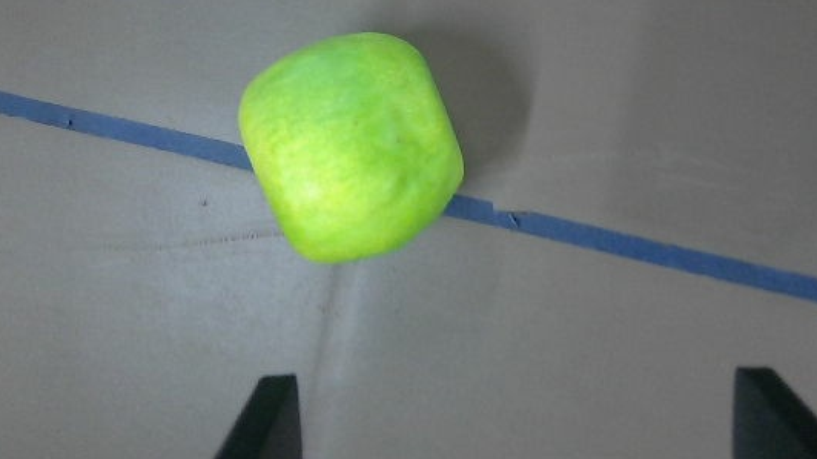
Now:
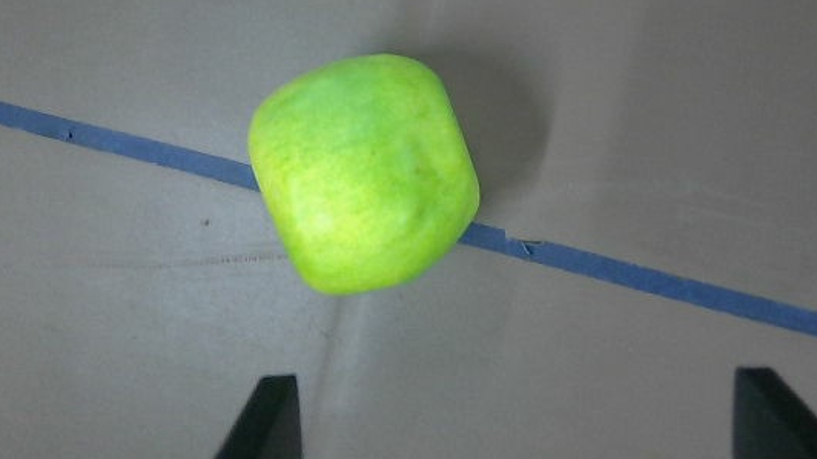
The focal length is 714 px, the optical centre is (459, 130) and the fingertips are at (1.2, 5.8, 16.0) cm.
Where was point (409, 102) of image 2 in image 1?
[390, 74]
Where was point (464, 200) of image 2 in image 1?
[446, 169]
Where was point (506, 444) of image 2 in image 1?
[499, 409]
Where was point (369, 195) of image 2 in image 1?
[354, 163]
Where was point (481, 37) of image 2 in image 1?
[462, 16]
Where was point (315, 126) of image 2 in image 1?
[301, 99]
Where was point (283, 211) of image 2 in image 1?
[272, 181]
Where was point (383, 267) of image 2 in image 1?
[370, 233]
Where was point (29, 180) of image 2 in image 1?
[32, 167]
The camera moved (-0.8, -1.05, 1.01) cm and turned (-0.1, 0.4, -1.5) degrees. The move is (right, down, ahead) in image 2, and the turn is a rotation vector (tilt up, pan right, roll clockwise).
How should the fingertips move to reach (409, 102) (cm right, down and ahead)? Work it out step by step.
Same point in image 1: (390, 74)
Lens distortion: small
With the camera's turn undone = (390, 74) rotated by (0.1, -0.4, 1.5) degrees = (386, 71)
Disparity in y = 71 - 102 = -31 px
Pixels from centre = 71 - 130 = -59 px
Depth = (focal length · move down - pixels from centre · move ahead) / disparity = (714 · (-1.05) - (-59) · 1.01) / (-31) = (-749.7 - (-59.59)) / (-31) = -690.11 / (-31) = 22.3 cm
Right of the camera = (x - centre x) · depth / focal length = (409 - 459) · 22.3 / 714 = -1.6 cm
Down from the camera = (y - centre y) · depth / focal length = (102 - 130) · 22.3 / 714 = -0.9 cm
Offset = (right, down, depth) - fingertips = (-1.6, -0.9, 22.3) - (1.2, 5.8, 16.0) = (-2.8, -6.7, 6.3) cm
Would the fingertips close on that exact spot? no
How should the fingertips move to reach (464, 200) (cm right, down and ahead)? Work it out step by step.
Same point in image 1: (446, 169)
Lens distortion: small
With the camera's turn undone = (446, 169) rotated by (0.1, -0.4, 1.5) degrees = (440, 167)
Disparity in y = 167 - 200 = -33 px
Pixels from centre = 167 - 130 = 37 px
Depth = (focal length · move down - pixels from centre · move ahead) / disparity = (714 · (-1.05) - 37 · 1.01) / (-33) = (-749.7 - 37.37) / (-33) = -787.07 / (-33) = 23.9 cm
Right of the camera = (x - centre x) · depth / focal length = (464 - 459) · 23.9 / 714 = 0.2 cm
Down from the camera = (y - centre y) · depth / focal length = (200 - 130) · 23.9 / 714 = 2.3 cm
Offset = (right, down, depth) - fingertips = (0.2, 2.3, 23.9) - (1.2, 5.8, 16.0) = (-1.0, -3.5, 7.9) cm
Would the fingertips close on that exact spot? no
